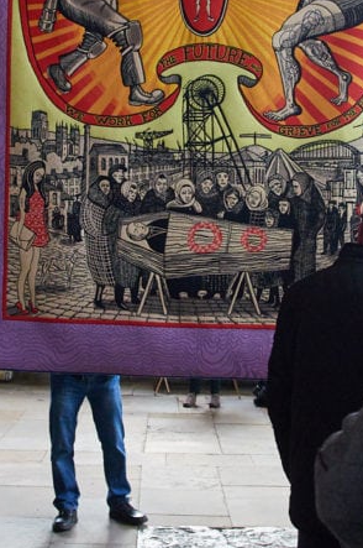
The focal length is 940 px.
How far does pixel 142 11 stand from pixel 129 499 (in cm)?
255

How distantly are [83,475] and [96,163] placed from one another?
115 inches

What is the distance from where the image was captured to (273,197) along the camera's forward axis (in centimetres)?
305

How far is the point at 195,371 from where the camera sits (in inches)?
120

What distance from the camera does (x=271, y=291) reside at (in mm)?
3063

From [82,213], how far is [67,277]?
0.71ft

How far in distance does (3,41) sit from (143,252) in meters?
0.84

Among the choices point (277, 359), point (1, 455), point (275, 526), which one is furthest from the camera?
point (1, 455)

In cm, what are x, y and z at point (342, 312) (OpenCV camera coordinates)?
(42, 10, 250)

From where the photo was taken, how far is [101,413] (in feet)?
14.6

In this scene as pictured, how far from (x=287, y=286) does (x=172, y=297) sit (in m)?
0.37

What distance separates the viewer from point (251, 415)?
789 cm

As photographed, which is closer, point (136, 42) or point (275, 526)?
point (136, 42)

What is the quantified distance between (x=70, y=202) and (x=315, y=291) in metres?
0.94

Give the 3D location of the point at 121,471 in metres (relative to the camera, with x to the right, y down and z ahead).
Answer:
(-0.29, 0.94, 4.59)

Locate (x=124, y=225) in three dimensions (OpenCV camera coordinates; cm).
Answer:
(-19, -16, 307)

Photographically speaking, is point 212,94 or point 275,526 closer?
point 212,94

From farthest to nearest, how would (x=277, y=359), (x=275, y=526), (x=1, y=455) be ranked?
(x=1, y=455) → (x=275, y=526) → (x=277, y=359)

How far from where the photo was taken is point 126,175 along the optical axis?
121 inches

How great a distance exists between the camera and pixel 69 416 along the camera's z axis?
4435 mm

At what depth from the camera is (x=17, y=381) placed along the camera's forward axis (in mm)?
9610

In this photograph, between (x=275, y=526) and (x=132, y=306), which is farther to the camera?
(x=275, y=526)

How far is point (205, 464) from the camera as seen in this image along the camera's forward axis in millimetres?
5900
